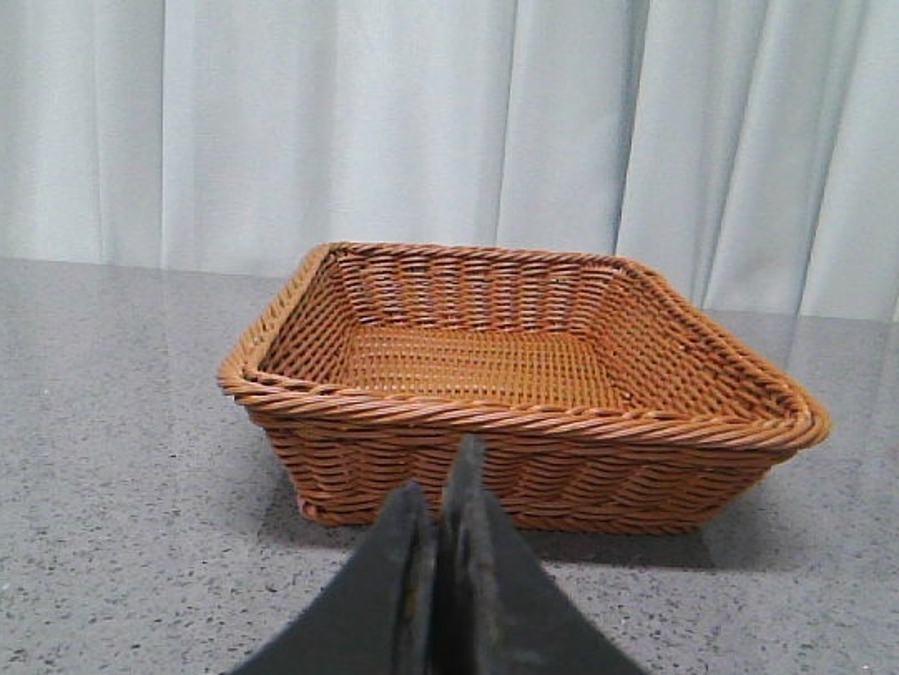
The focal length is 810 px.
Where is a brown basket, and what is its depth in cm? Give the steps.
Pixel: (625, 416)
Endpoints: (219, 381), (806, 395)
Apparent size = √((806 − 219)² + (395 − 381)²) = 587 px
True size ≈ 23.8 cm
Depth = focal length × true size ÷ apparent size = 810 × 23.8 ÷ 587 = 32.8 cm
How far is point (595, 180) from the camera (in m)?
0.763
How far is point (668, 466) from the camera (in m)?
0.313
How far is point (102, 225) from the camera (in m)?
0.775
